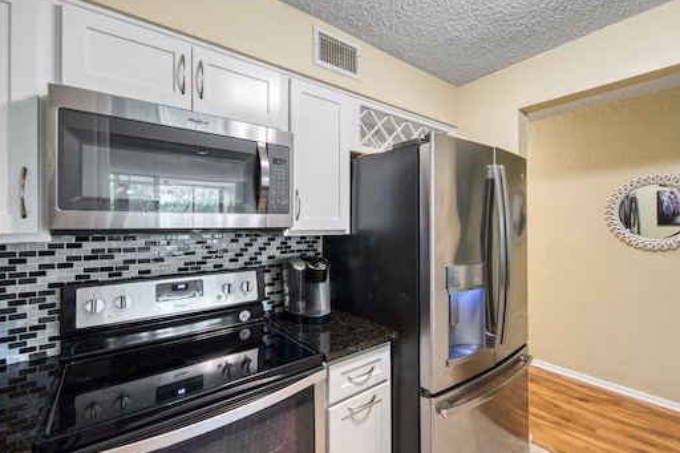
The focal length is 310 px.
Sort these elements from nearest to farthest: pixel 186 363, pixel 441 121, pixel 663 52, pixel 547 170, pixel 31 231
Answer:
pixel 31 231
pixel 186 363
pixel 663 52
pixel 441 121
pixel 547 170

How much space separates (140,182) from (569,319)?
3608 mm

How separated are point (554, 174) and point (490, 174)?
2.12 m

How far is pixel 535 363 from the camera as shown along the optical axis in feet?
10.6

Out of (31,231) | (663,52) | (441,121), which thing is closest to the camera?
(31,231)

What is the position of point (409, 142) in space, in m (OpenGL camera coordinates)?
(0.33, 0.39, -1.44)

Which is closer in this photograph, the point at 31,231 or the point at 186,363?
the point at 31,231

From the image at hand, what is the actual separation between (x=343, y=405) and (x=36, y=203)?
132cm

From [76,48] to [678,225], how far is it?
3798mm

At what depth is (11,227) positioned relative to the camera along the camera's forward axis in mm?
1014

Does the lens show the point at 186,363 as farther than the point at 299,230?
No

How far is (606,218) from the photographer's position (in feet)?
8.92

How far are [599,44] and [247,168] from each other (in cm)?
200

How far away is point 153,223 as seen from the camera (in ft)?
3.76

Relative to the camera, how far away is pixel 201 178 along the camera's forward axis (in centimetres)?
124

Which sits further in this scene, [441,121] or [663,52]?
[441,121]

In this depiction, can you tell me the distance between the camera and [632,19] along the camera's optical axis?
1548 mm

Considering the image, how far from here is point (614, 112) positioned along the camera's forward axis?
105 inches

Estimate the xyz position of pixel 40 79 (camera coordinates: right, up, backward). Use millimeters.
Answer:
(-961, 476, -1051)

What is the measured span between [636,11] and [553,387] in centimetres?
289

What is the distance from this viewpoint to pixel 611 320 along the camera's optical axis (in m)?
2.70

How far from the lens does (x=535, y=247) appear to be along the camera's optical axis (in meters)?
3.20

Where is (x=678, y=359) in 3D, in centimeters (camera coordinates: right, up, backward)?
(265, -104, -236)
